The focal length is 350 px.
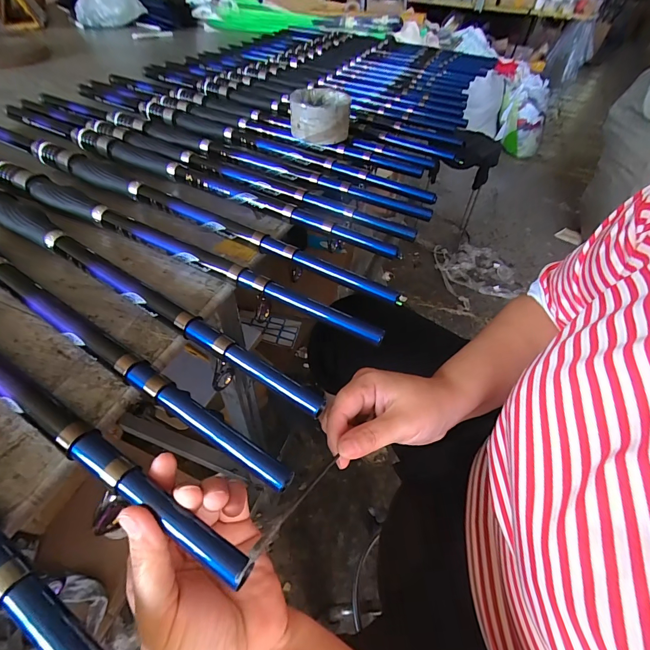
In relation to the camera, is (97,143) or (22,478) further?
(97,143)

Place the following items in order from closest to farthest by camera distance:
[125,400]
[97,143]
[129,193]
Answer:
[125,400], [129,193], [97,143]

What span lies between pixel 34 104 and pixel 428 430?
2.384 feet

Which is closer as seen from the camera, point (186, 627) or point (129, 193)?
point (186, 627)

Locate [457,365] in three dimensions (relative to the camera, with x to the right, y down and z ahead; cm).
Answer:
(11.7, 3.6, 31.1)

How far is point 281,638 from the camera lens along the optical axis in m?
0.187

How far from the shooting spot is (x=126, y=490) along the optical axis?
185 millimetres

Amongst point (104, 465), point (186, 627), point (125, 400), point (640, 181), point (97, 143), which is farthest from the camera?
point (640, 181)

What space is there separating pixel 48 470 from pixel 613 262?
39.5 centimetres

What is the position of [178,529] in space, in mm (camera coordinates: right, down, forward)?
(-73, 101, 175)

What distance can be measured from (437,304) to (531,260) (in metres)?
0.642

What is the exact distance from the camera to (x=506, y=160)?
2346mm

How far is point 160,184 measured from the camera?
43.4cm

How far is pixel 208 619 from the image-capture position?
171 millimetres

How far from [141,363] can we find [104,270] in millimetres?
111

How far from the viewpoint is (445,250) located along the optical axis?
5.586 feet

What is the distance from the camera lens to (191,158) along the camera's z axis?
17.54 inches

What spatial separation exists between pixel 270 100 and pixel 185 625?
709 millimetres

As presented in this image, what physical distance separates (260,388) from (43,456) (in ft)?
2.242

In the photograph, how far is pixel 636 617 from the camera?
148 mm

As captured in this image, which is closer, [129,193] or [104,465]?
[104,465]

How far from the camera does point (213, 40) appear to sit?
123.9 cm

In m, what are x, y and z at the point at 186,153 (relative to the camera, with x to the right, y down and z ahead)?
(-0.174, -0.216, 0.443)
